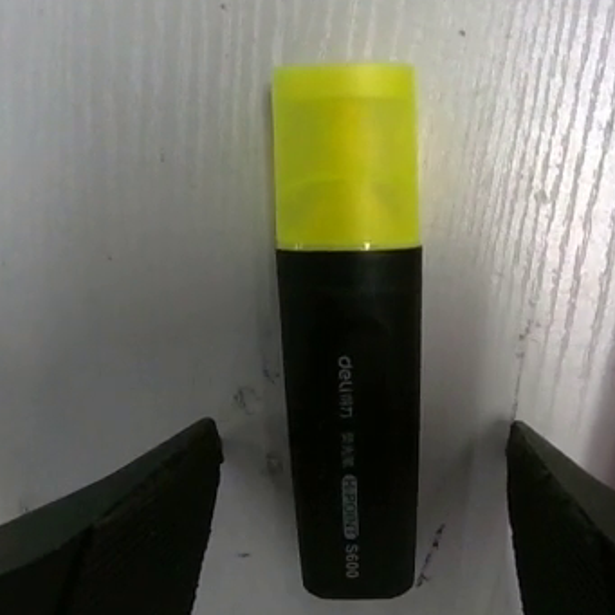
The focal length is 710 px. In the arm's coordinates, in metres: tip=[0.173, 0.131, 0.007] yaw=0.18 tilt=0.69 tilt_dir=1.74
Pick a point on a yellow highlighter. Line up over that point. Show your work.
Yellow highlighter: at (343, 118)
Where the gripper would land: (360, 437)
Offset right in the picture ≈ -0.002 m
Offset up in the picture ≈ 0.062 m
Picture right, in the arm's axes = (cos(yaw), sin(yaw)) = (cos(0.18), sin(0.18)) = (0.984, 0.179)
Picture up, in the arm's axes = (-sin(yaw), cos(yaw)) = (-0.179, 0.984)
Move = offset right × picture right + offset up × picture up = -0.002 × (0.984, 0.179) + 0.062 × (-0.179, 0.984) = (-0.013, 0.061) m
Target = tip + move = (0.173, 0.131) + (-0.013, 0.061) = (0.160, 0.192) m
Distance to move = √((-0.013)² + 0.061²) = 0.062 m
Lined up before the move (within 0.02 m)? 0.062 ≥ 0.02, so no
